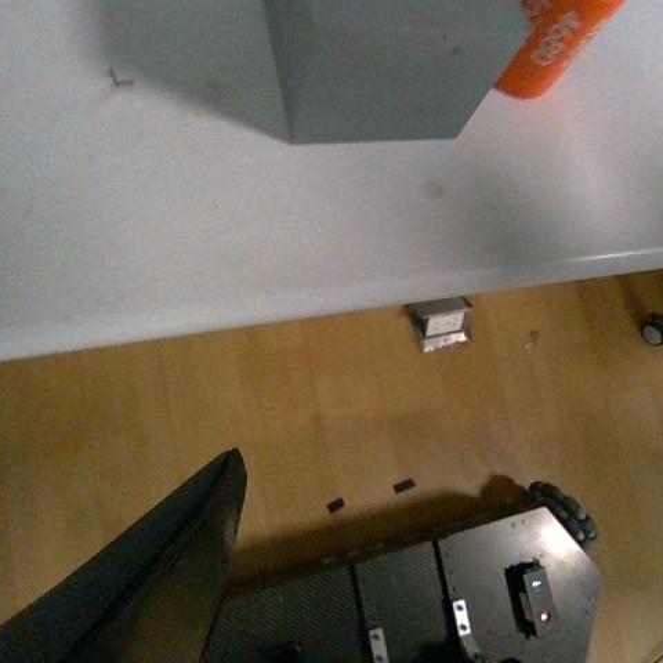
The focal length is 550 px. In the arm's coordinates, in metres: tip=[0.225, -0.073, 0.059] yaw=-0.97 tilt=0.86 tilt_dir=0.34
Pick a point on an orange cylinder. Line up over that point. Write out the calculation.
Orange cylinder: at (564, 26)
Going straight down, the gripper lands at: (320, 485)
Error right in the picture ≈ 0.092 m
Error up in the picture ≈ 0.215 m
Picture right, in the arm's axes = (cos(yaw), sin(yaw)) = (cos(-0.97), sin(-0.97)) = (0.565, -0.825)
Picture up, in the arm's axes = (-sin(yaw), cos(yaw)) = (0.825, 0.565)
Move = error right · picture right + error up · picture up = 0.092 · (0.565, -0.825) + 0.215 · (0.825, 0.565) = (0.229, 0.046) m
New position = tip + move = (0.225, -0.073) + (0.229, 0.046) = (0.454, -0.027) m
Distance to move = √(0.229² + 0.046²) = 0.234 m
Already lined up (within 0.02 m)? 0.234 ≥ 0.02, so no
